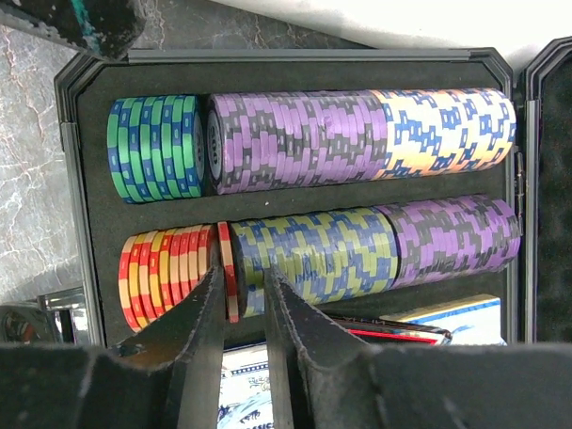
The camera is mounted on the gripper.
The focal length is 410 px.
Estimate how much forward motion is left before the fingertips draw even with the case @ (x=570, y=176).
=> 7.1 cm
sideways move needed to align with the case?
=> 16.9 cm to the right
